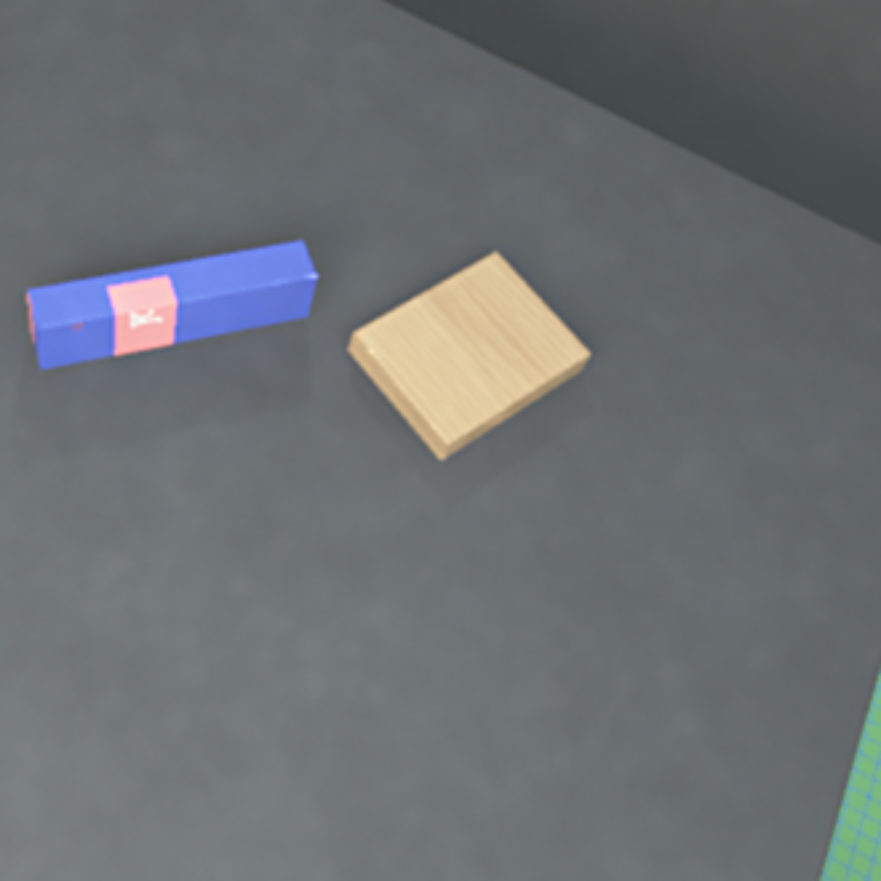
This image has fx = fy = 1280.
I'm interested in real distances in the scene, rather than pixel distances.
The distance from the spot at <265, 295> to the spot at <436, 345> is 9.2 centimeters.
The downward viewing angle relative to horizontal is 59 degrees.
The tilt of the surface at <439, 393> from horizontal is 0 degrees.
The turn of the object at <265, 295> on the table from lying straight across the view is 21 degrees.
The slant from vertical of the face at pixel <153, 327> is 0 degrees.
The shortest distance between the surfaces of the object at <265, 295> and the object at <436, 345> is 2.9 centimeters.
